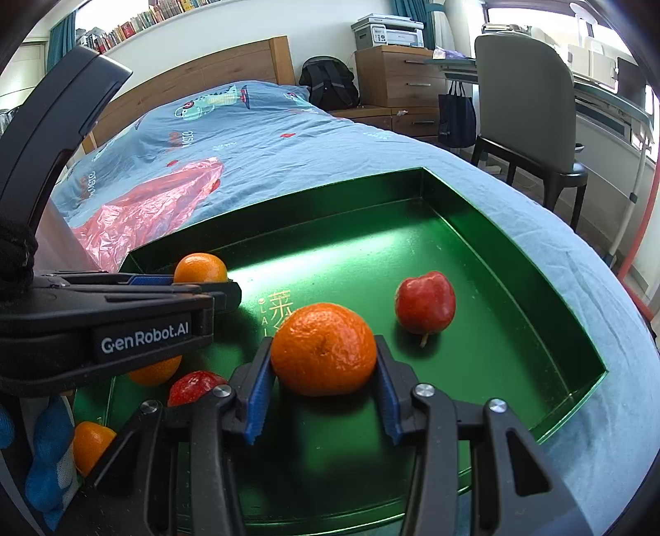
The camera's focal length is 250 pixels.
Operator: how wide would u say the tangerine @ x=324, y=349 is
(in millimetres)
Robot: Roughly 42 mm
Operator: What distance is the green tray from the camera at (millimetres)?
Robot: Roughly 89 mm
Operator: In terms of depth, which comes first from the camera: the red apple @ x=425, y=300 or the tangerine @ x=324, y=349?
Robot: The tangerine
